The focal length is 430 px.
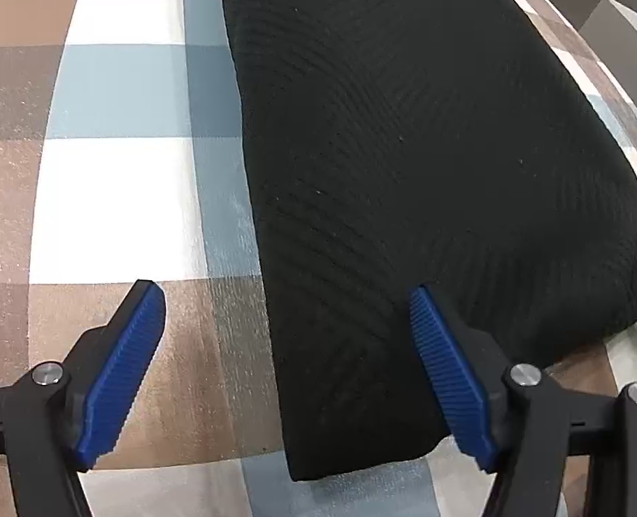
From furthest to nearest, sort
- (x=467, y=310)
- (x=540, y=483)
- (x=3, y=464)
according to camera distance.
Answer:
(x=467, y=310) → (x=3, y=464) → (x=540, y=483)

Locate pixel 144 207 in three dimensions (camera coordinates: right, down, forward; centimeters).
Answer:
(-7.4, -2.0, 17.0)

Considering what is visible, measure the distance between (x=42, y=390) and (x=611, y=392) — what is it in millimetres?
283

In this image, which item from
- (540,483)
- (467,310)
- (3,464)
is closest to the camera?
(540,483)

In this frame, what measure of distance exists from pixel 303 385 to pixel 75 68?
19.6 cm

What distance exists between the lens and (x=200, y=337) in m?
0.156

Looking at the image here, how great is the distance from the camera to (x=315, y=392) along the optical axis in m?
0.125

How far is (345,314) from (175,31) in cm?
20.1

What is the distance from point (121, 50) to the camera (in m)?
0.202

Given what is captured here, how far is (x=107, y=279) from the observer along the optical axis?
0.152m

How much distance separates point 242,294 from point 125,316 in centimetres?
7.1

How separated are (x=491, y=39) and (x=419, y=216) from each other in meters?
0.195

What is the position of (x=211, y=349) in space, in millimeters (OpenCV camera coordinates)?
(-39, 35, 155)

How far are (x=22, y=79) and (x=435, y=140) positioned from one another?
223 mm

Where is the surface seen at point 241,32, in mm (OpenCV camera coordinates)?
(-38, -111, 188)

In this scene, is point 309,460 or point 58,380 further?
point 309,460

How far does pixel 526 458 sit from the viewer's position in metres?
0.060

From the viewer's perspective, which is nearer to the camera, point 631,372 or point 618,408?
point 618,408

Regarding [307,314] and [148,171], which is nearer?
[307,314]

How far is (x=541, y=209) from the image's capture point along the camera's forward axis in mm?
214

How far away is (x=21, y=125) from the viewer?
0.162 metres

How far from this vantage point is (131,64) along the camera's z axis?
200 millimetres

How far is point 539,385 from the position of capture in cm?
7.7
